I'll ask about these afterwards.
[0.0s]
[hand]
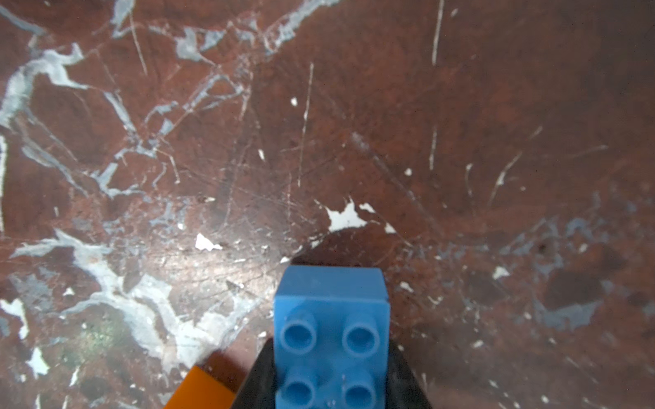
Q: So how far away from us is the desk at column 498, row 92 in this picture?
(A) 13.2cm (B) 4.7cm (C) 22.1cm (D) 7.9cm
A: D
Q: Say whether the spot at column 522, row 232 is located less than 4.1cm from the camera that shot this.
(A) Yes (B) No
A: B
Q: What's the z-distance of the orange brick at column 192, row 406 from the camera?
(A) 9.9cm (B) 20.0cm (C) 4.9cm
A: A
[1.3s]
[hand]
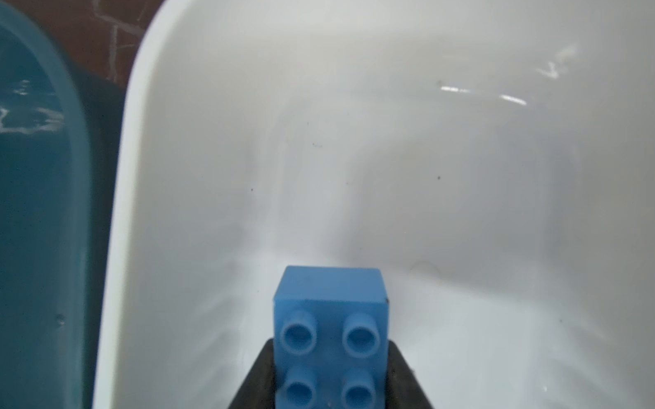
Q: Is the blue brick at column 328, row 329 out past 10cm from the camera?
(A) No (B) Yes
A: A
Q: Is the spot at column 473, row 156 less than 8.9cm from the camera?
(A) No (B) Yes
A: A
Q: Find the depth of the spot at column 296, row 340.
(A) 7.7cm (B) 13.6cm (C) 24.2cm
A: A
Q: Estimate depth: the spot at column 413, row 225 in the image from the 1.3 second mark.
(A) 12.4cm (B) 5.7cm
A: A
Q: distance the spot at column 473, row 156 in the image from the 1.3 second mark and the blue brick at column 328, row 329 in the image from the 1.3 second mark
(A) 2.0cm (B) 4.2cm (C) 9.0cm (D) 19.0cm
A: C
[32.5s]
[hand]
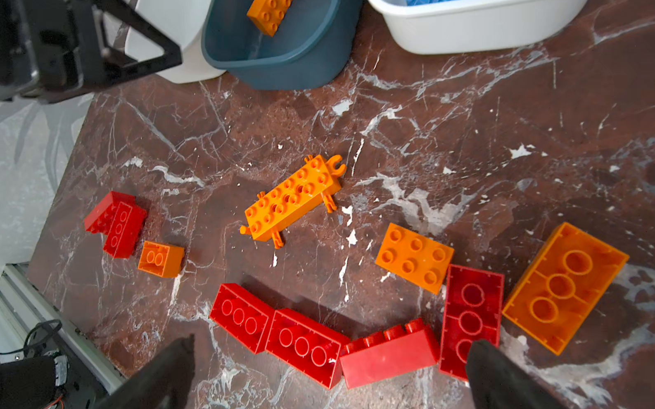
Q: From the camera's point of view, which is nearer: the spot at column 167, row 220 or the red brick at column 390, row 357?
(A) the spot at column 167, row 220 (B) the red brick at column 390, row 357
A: B
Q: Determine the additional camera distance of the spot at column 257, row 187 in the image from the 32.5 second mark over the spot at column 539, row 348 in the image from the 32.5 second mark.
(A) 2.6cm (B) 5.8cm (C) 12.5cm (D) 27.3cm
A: C
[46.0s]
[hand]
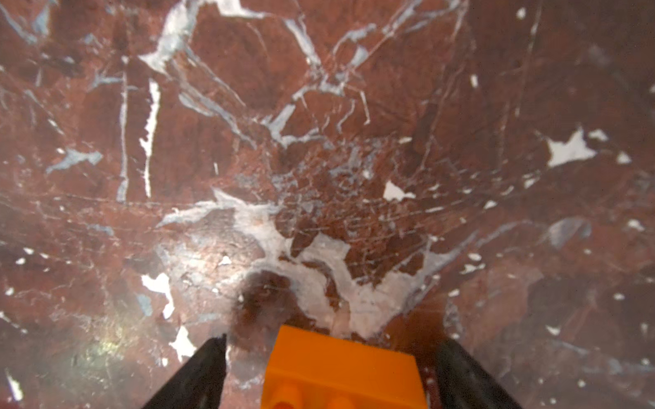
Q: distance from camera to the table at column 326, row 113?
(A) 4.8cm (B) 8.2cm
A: B
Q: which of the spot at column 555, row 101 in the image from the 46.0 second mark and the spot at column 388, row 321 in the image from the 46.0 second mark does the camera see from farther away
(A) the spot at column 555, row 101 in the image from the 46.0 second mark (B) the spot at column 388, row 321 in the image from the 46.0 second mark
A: B
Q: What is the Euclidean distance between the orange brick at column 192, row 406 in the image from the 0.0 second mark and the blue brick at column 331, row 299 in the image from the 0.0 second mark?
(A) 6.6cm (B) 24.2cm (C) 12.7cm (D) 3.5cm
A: A
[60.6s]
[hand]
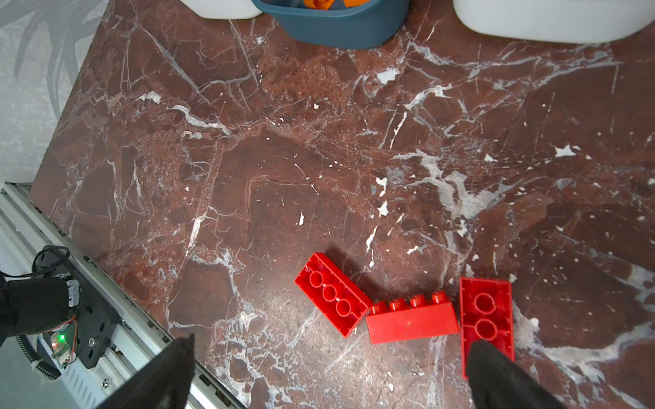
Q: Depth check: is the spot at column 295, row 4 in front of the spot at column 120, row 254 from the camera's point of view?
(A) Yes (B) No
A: A
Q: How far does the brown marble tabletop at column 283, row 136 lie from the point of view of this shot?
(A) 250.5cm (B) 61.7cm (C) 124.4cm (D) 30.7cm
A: D
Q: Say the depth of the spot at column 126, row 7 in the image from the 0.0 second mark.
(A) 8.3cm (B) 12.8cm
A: A
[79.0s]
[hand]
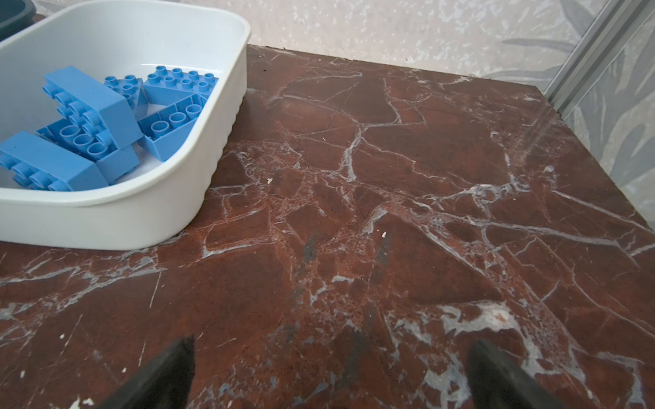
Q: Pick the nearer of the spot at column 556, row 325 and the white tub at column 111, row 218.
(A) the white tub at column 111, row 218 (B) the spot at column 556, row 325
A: A
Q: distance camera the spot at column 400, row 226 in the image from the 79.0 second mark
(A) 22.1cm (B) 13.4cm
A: A
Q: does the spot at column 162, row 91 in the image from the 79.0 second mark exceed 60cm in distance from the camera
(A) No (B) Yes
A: A
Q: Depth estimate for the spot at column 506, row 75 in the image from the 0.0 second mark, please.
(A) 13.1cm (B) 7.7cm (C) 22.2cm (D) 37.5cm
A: B
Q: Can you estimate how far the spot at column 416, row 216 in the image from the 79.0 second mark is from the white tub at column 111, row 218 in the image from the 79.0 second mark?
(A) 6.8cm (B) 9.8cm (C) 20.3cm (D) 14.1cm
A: C
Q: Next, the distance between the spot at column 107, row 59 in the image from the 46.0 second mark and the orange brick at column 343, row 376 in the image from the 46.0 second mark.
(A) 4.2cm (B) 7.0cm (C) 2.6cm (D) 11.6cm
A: D
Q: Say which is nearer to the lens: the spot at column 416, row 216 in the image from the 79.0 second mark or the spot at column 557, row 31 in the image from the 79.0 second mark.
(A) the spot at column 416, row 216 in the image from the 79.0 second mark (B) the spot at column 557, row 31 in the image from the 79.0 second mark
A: A
